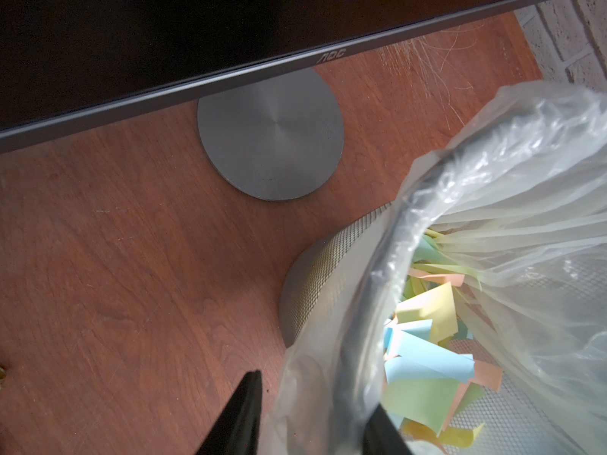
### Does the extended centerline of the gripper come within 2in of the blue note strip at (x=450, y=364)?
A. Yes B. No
B

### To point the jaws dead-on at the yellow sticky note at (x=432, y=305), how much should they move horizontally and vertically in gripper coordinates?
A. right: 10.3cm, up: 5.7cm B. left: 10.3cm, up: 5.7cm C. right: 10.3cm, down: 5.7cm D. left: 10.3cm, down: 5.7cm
C

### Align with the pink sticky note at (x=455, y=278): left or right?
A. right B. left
A

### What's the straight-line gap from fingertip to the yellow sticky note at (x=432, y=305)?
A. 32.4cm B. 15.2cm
B

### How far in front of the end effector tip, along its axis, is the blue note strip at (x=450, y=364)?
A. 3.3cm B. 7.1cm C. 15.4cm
B

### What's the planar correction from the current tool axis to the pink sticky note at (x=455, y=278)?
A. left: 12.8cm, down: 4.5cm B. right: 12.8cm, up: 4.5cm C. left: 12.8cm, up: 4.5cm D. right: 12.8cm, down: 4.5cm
D

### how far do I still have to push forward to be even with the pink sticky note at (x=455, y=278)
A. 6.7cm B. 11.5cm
B

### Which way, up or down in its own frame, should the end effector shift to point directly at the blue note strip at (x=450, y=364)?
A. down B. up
A

